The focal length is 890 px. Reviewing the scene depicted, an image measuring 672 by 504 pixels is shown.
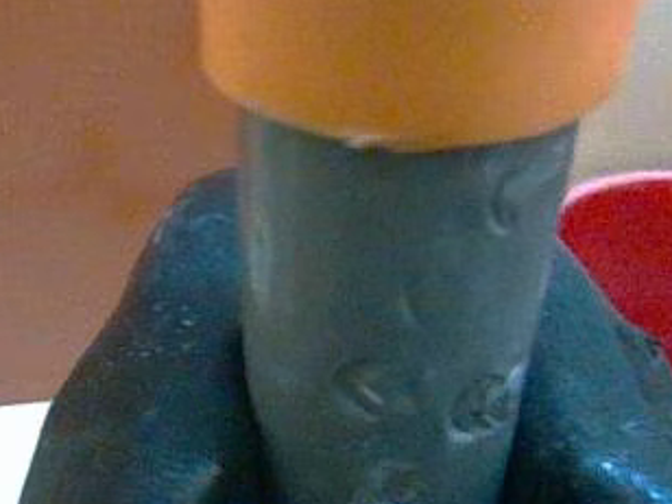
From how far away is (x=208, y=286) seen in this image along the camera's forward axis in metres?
0.07

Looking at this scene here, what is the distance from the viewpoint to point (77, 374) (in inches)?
2.48

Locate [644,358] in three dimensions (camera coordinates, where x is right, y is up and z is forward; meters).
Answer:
(0.022, -0.008, 0.068)

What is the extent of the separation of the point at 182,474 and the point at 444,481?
1.8 cm

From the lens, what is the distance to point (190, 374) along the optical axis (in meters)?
0.06

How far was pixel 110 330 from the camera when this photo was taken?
0.07 meters

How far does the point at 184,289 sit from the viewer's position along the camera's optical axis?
0.07 meters

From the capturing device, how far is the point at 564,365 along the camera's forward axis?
6.3 cm

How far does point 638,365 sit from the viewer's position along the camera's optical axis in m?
0.07

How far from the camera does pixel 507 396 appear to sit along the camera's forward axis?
60mm

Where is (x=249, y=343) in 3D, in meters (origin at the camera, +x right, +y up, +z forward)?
(-0.006, -0.006, 0.063)

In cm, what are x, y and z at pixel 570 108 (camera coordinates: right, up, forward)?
(1.5, 0.9, 5.8)

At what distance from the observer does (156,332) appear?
0.209ft
